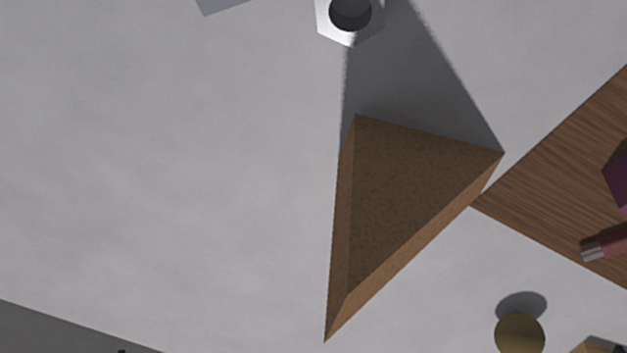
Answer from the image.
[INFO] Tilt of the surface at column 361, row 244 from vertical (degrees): 0
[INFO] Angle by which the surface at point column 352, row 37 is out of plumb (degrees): 89
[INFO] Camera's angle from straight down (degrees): 41
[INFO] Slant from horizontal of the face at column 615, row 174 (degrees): 90
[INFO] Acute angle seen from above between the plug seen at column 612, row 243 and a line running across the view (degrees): 35
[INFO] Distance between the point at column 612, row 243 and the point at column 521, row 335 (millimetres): 110
